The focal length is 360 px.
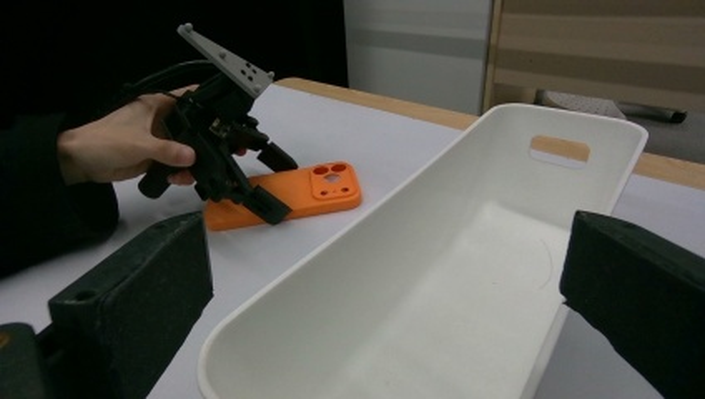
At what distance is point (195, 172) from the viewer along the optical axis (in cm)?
29.7

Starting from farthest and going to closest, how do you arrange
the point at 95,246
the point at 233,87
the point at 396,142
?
1. the point at 396,142
2. the point at 95,246
3. the point at 233,87

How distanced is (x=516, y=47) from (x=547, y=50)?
11.0cm

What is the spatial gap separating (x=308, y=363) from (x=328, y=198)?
0.182 metres

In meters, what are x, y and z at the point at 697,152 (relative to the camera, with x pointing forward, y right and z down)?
(1.463, 1.408, -0.191)

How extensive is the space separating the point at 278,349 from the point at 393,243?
8.6 cm

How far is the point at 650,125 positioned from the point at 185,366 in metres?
2.136

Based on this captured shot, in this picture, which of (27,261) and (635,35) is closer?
(27,261)

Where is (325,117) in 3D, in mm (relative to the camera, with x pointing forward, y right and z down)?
(541, -40, -122)

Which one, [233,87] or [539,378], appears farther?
[233,87]

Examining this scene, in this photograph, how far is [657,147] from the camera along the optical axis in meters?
1.523

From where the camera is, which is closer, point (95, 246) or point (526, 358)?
point (526, 358)

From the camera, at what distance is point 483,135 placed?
0.869 feet

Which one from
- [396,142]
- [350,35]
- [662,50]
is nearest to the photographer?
[396,142]

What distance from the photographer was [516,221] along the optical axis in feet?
0.987

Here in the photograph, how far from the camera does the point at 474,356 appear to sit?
20.9 cm

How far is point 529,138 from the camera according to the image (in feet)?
0.910

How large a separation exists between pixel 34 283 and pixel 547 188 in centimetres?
42.6

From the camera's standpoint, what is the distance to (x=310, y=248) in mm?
303

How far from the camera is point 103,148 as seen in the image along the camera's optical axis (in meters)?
0.305

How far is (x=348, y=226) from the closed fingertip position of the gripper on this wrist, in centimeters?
6.1

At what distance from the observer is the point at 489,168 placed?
11.59 inches

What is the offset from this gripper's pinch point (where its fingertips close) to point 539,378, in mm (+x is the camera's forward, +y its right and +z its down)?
(-4, 48, 48)

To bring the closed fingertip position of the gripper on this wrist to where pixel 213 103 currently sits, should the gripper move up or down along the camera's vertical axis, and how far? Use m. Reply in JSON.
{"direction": "up", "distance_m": 0.084}

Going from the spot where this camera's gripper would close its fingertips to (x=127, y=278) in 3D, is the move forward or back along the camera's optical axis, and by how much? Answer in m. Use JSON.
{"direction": "back", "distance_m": 0.051}

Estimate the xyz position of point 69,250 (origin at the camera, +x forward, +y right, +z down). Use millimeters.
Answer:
(331, -261, 47)

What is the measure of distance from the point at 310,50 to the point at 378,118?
124.6 cm
